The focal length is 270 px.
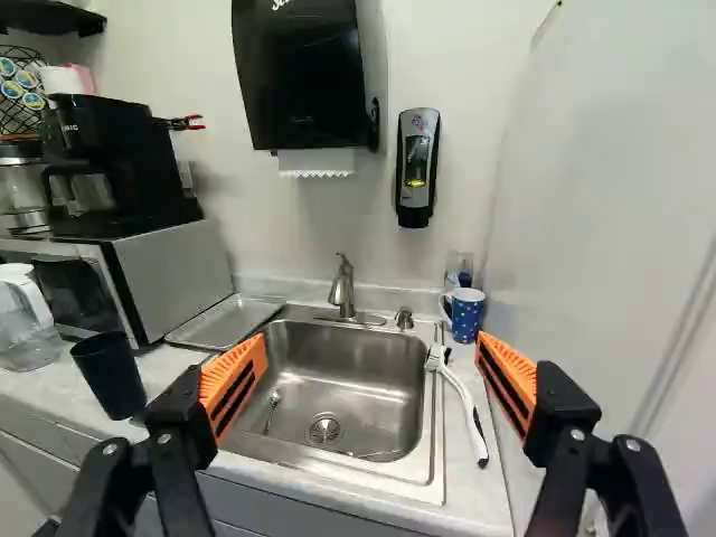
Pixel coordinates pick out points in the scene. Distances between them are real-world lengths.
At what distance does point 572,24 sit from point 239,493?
866mm

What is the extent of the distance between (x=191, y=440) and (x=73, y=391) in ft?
2.791

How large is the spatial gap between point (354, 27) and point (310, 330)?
781 mm

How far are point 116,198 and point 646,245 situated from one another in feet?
3.540

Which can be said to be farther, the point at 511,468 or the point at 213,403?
the point at 511,468

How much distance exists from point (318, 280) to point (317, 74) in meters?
0.618

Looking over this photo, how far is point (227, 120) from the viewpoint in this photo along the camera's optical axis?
2.845ft

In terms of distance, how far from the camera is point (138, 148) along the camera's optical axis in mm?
696

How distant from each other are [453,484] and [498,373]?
1.274 feet

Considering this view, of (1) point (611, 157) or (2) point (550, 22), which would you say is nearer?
(1) point (611, 157)

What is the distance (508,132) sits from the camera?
0.641 meters

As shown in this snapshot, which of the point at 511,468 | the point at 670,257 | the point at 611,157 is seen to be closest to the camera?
the point at 670,257

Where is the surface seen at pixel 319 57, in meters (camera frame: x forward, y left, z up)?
(0.540, 0.103, 0.460)

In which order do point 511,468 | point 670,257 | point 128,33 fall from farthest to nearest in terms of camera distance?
point 128,33
point 511,468
point 670,257

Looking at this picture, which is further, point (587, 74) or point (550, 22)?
point (550, 22)

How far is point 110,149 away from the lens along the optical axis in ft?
2.124

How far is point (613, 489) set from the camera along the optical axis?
101mm

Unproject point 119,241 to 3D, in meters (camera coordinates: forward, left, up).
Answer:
(0.643, 0.611, 0.102)

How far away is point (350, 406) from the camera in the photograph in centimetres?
83.5

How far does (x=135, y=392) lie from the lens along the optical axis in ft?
1.854

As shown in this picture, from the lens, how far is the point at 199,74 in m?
0.836

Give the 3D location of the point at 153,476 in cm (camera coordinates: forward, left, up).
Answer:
(9.2, 7.6, -6.8)

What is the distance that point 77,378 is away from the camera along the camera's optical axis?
0.664 metres
